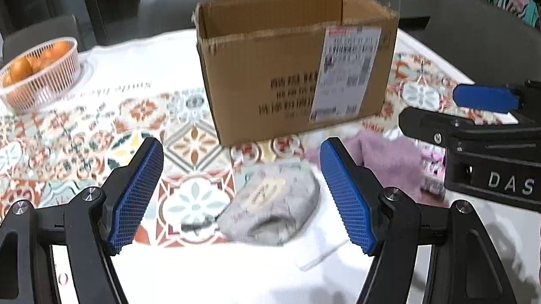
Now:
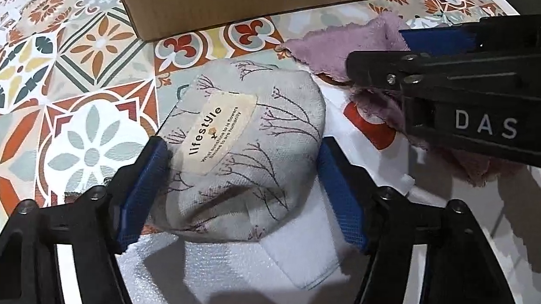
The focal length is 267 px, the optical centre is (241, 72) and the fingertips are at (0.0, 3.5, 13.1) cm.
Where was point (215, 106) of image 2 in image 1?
[266, 183]
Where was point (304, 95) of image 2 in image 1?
[307, 181]
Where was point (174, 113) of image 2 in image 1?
[244, 187]
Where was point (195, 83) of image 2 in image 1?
[256, 174]
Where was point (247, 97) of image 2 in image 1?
[281, 180]
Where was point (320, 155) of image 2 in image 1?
[313, 206]
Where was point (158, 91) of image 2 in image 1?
[234, 176]
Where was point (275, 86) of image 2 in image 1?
[295, 177]
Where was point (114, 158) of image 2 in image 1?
[210, 208]
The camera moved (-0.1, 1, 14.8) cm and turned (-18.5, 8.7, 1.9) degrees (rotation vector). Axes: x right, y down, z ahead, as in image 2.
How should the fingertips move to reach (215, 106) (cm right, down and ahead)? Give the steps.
Match in image 1: (266, 183)
Lens distortion: too large to triangulate
Depth ≈ 12.3 cm
Right of the camera = (x - centre x) * depth / focal length = (215 - 241) * 12.3 / 267 = -1.2 cm
Down from the camera = (y - centre y) * depth / focal length = (106 - 72) * 12.3 / 267 = 1.6 cm
Offset = (right, down, depth) - fingertips = (-1.2, 1.6, 12.3) - (0.0, 3.5, 13.1) = (-1.2, -1.9, -0.8) cm
Between the fingers? no
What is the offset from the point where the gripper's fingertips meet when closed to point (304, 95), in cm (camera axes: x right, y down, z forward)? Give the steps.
Match in image 1: (307, 181)
Lens distortion: too large to triangulate
Depth ≈ 11.4 cm
Right of the camera = (x - centre x) * depth / focal length = (304 - 241) * 11.4 / 267 = 2.7 cm
Down from the camera = (y - centre y) * depth / focal length = (95 - 72) * 11.4 / 267 = 1.0 cm
Offset = (right, down, depth) - fingertips = (2.7, 1.0, 11.4) - (0.0, 3.5, 13.1) = (2.7, -2.5, -1.7) cm
Between the fingers? no
